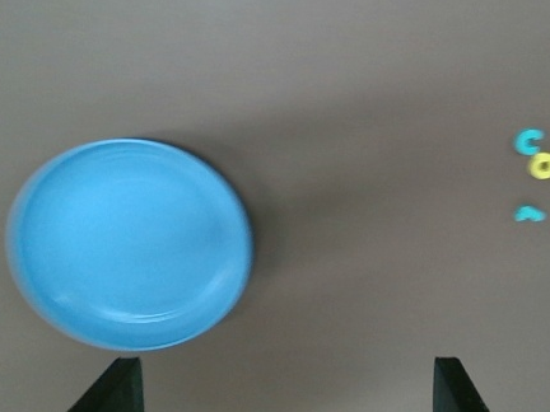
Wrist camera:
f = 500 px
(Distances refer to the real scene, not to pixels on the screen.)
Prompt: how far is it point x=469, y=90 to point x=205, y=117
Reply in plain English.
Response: I get 237mm.

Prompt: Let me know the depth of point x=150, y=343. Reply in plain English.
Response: Depth: 473mm.

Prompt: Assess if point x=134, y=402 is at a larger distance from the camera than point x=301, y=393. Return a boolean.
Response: False

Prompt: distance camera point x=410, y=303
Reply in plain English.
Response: 495mm or so.

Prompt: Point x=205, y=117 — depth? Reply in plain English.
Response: Roughly 431mm.

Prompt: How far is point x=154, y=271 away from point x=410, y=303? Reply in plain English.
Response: Approximately 251mm.

